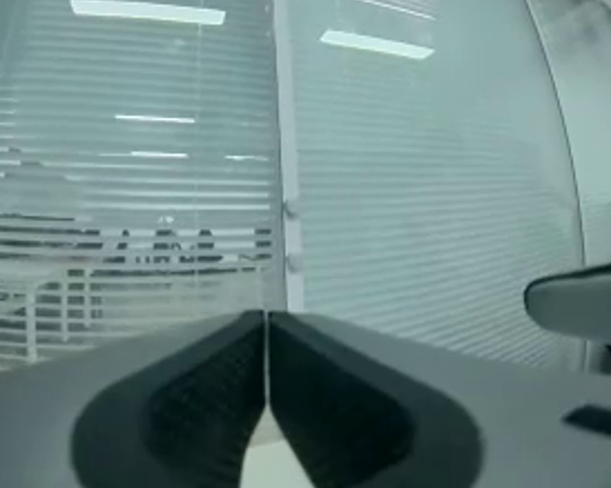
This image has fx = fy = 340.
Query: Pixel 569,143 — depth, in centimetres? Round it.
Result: About 104 centimetres.
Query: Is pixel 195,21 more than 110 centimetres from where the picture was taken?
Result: No.
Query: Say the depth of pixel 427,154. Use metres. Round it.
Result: About 0.74 metres.
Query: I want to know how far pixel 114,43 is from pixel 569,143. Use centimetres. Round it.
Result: About 144 centimetres.
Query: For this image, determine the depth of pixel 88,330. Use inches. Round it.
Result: About 19 inches.
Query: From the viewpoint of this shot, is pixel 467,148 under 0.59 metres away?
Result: No.
